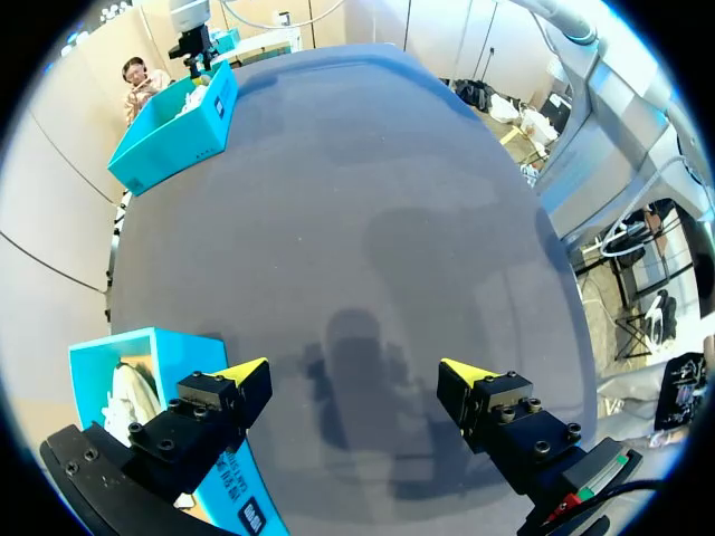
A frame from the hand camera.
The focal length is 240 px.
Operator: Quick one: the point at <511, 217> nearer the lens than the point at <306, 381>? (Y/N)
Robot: N
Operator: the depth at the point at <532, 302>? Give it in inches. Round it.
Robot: 12 inches
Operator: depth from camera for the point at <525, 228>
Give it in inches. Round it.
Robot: 14 inches
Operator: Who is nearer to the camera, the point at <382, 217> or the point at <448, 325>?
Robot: the point at <448, 325>
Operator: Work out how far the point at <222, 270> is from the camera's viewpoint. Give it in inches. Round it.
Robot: 13 inches
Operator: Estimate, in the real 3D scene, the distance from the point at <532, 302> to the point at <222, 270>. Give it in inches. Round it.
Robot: 20 inches
